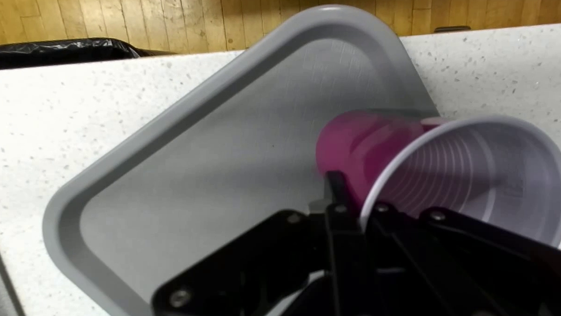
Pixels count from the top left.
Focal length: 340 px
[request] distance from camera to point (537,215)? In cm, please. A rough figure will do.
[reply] ~16 centimeters.
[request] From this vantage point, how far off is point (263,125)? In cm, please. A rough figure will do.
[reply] ~25 centimeters.
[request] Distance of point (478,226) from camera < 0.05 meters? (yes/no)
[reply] No.
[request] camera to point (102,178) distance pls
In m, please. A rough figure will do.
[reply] ~0.25 meters.
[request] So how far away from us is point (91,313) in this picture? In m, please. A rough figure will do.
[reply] ~0.30 meters.
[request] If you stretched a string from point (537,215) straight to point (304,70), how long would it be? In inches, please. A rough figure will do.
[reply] ~6 inches.
